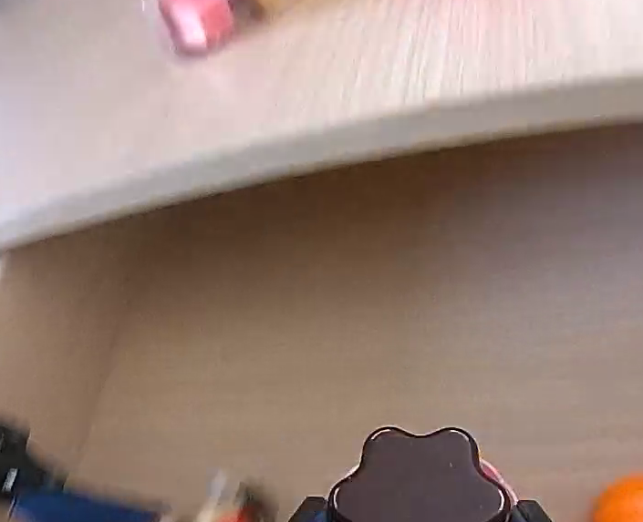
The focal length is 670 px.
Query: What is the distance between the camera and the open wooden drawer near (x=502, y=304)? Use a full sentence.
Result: The distance between the lens and the open wooden drawer near (x=502, y=304) is 299 millimeters.
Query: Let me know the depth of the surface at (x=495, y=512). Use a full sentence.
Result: Along the camera's viewing axis, the surface at (x=495, y=512) is 117 millimeters out.
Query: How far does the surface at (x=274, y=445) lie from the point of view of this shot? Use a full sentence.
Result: Seen from the camera, the surface at (x=274, y=445) lies at a depth of 302 millimeters.
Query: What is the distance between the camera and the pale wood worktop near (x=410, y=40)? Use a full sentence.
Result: The range from the camera to the pale wood worktop near (x=410, y=40) is 245 millimeters.
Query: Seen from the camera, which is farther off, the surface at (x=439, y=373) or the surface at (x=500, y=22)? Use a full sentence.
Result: Checking the surface at (x=439, y=373) against the surface at (x=500, y=22), the farther from the camera turns out to be the surface at (x=439, y=373).
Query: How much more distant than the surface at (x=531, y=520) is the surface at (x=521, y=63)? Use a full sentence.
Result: The depth of the surface at (x=521, y=63) minus the depth of the surface at (x=531, y=520) comes out to 102 millimeters.
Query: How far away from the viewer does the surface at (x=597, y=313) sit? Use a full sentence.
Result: In camera coordinates, the surface at (x=597, y=313) has a depth of 277 millimeters.
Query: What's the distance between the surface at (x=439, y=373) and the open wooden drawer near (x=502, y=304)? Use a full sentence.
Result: The actual distance between the surface at (x=439, y=373) and the open wooden drawer near (x=502, y=304) is close to 43 millimeters.
